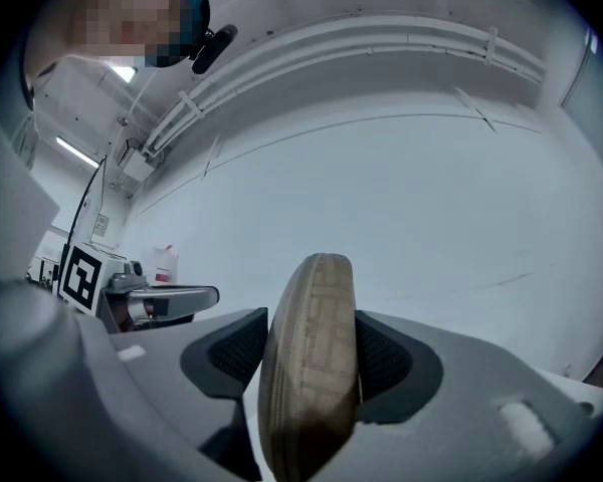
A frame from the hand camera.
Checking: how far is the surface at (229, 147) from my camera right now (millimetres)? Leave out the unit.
1308
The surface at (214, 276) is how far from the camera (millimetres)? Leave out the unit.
849
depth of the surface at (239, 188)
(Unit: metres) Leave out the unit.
0.985
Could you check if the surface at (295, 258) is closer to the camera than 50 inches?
Yes.
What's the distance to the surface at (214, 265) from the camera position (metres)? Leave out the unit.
0.873
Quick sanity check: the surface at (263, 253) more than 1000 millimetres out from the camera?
No.
